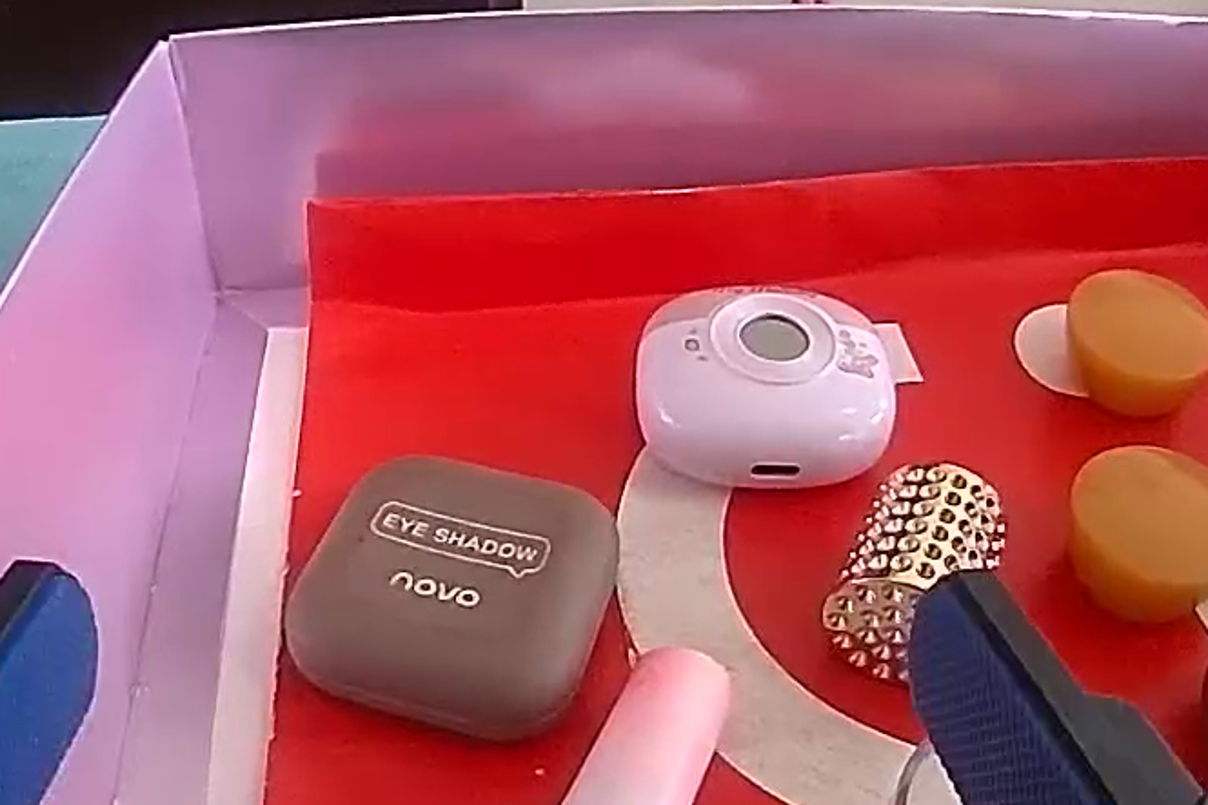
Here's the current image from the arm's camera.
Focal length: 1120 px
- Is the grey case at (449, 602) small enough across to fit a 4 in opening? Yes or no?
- Yes
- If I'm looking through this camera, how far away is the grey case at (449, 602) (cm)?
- I'd say 16.9 cm.
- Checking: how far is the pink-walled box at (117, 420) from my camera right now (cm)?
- The pink-walled box at (117, 420) sits about 19.2 cm away.
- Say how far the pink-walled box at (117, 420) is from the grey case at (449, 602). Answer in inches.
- That's roughly 2.7 in.
